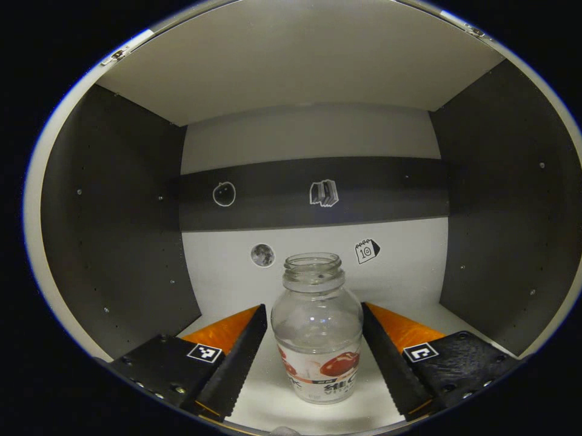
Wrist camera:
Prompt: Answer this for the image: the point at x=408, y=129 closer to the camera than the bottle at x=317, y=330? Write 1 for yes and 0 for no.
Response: 0

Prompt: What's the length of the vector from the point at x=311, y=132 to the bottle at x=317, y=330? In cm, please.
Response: 28.0cm

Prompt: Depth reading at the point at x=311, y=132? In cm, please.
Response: 26.8cm

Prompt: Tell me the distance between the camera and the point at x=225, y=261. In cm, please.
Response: 29.7cm

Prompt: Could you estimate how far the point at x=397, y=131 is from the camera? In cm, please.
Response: 25.4cm

